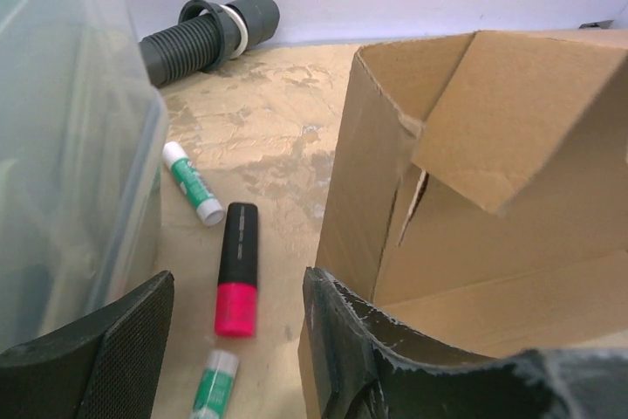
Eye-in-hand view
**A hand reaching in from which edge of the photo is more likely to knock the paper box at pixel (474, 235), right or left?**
right

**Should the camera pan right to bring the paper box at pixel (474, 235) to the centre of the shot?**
yes

